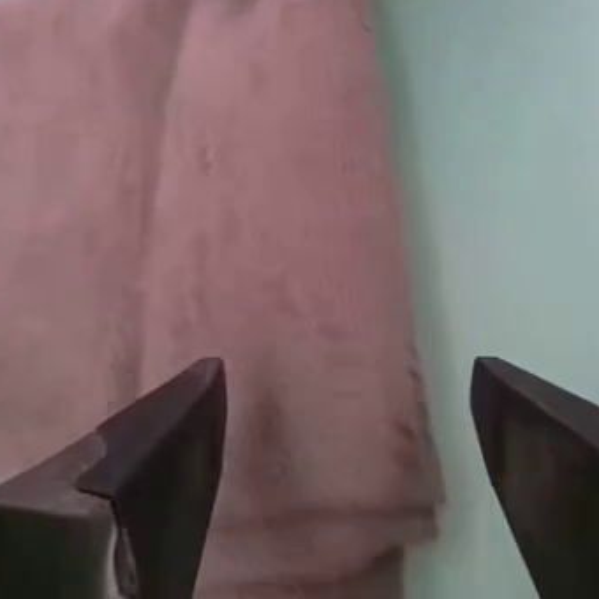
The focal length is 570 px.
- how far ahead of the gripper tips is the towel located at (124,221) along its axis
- Roughly 0.096 meters.
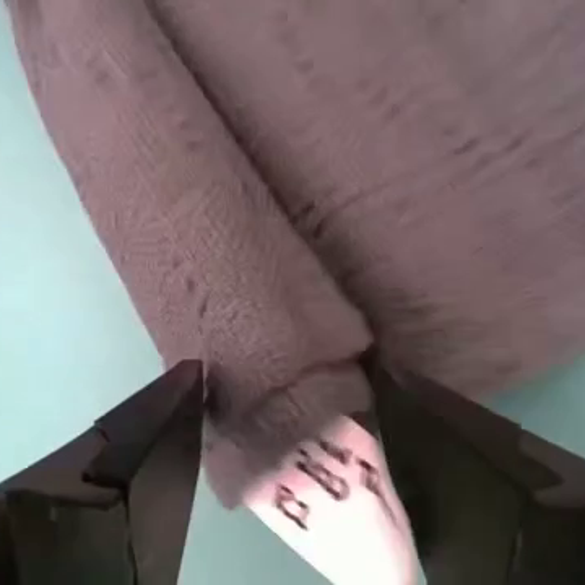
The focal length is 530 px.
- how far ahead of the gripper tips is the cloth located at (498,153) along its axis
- Roughly 0.028 meters.
